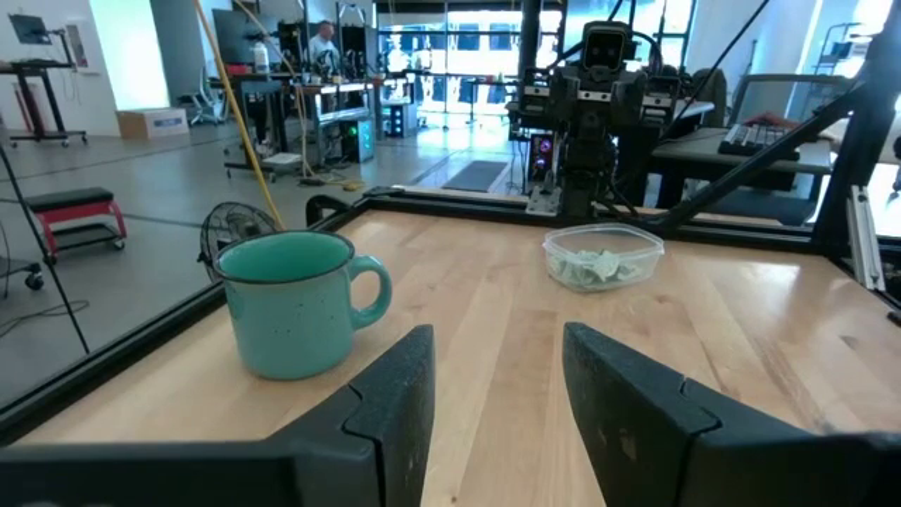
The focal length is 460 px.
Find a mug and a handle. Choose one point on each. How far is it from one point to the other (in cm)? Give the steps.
Mug: pixel (268, 259), depth ≈ 41.2 cm
Handle: pixel (363, 317), depth ≈ 42.4 cm
Difference in the image plane ≈ 10.0 cm
Depth difference = 42.4 - 41.2 = 1.2 cm
Total distance = √(difference in the image plane² + depth difference²) = √(10.0² + 1.2²) = 10.1 cm
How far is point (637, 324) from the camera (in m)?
0.476
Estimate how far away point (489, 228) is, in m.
0.747
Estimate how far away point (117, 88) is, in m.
4.737
